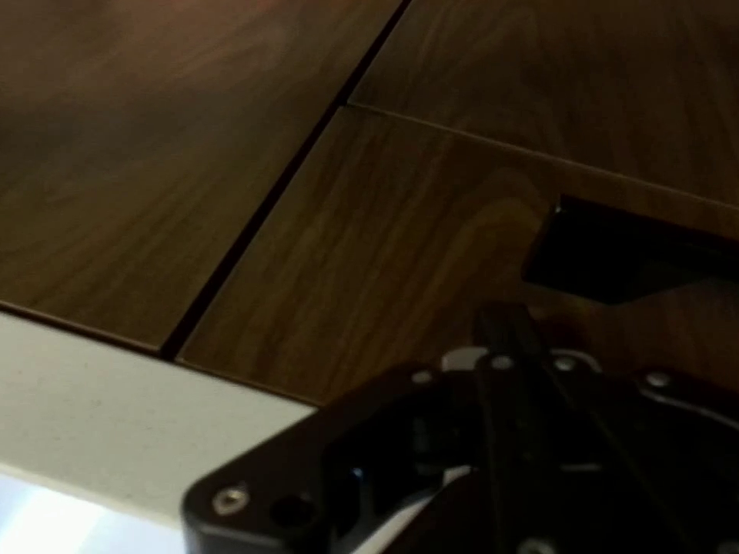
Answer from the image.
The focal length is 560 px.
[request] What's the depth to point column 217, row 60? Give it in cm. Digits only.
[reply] 29.5
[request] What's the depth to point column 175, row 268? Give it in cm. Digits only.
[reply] 19.0
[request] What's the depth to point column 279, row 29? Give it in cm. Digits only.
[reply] 33.0
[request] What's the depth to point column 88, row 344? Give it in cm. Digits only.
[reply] 15.7
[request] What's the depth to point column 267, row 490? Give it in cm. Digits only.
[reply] 8.8
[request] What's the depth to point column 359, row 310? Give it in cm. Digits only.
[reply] 18.5
